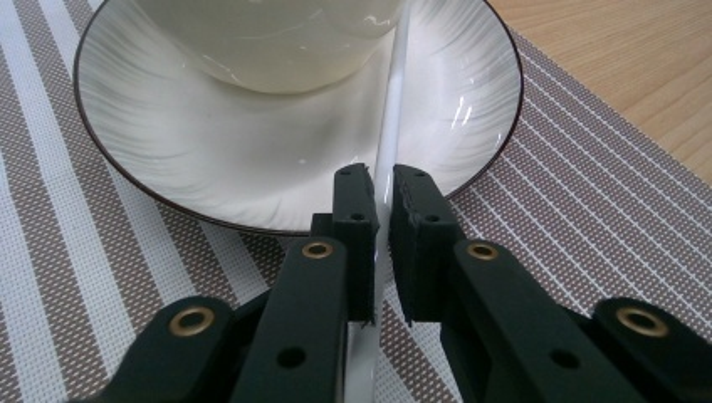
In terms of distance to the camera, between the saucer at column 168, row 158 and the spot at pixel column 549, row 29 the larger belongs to the spot at pixel column 549, row 29.
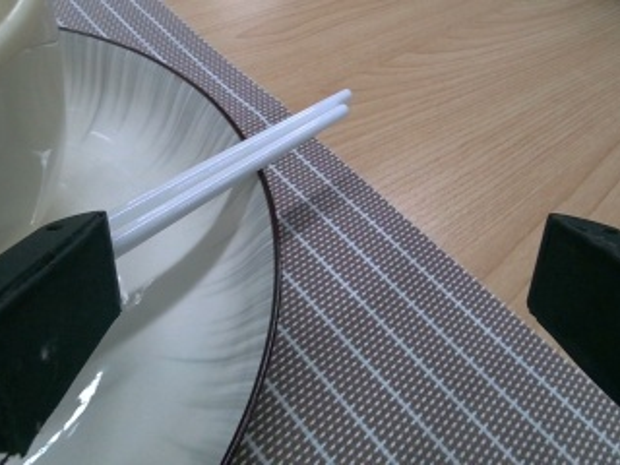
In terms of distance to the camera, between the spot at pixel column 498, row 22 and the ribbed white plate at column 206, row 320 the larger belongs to the spot at pixel column 498, row 22.
